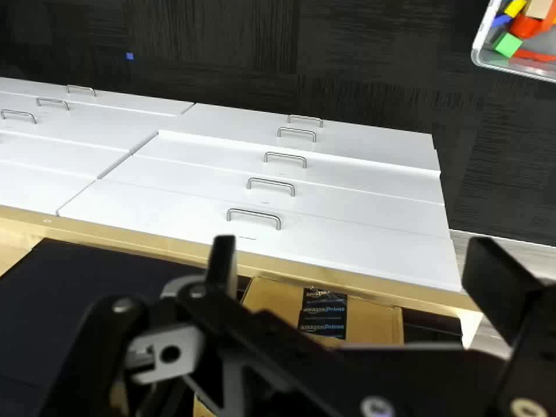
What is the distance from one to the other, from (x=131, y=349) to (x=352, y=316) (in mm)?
575

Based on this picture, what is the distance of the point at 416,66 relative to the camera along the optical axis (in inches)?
52.86

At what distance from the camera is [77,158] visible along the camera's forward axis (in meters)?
1.051

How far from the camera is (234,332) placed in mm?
91

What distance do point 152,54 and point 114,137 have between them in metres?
0.486

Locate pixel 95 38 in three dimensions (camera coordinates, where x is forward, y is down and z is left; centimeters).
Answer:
(152.9, -61.4, 65.8)

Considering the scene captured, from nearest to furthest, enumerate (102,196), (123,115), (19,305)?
(19,305), (102,196), (123,115)

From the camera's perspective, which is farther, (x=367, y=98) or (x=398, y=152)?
(x=367, y=98)

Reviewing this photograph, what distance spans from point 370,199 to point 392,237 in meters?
0.144

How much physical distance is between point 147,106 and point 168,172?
49.1 centimetres

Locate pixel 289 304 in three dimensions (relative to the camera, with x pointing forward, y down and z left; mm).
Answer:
(643, 145, -17)

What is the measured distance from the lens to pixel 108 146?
112.1cm

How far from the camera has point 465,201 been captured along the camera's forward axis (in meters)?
1.514

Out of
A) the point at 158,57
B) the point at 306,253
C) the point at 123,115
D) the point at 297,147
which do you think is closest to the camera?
the point at 306,253

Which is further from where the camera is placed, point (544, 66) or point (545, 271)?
point (545, 271)

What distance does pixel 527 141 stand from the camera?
136.9cm

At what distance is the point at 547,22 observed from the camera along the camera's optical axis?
1166mm

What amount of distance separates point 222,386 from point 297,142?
1.125 meters

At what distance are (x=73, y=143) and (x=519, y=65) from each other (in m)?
1.243

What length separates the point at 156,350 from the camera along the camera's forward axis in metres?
0.110

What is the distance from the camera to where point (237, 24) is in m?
1.395

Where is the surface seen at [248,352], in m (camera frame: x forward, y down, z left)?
(0.087, 0.030, 0.006)

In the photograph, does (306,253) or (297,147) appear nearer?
(306,253)
